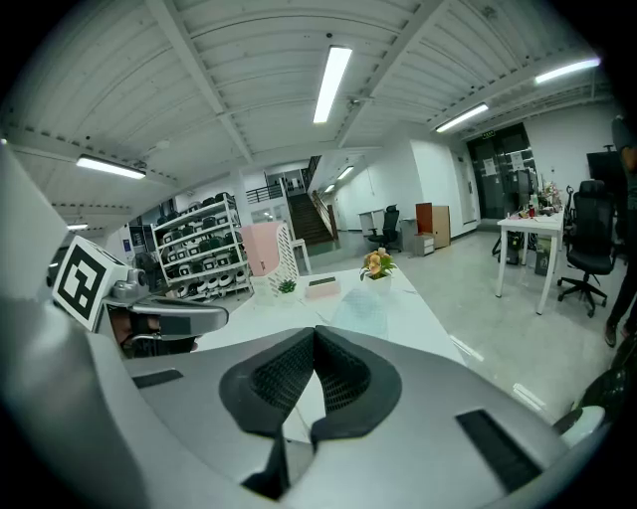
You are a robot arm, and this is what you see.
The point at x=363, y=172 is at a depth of 410 cm.
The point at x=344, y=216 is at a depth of 501 cm.
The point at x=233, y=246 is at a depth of 271 cm.
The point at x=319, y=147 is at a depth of 300 cm.
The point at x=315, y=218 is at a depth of 511 cm.
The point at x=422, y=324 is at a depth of 29 cm.
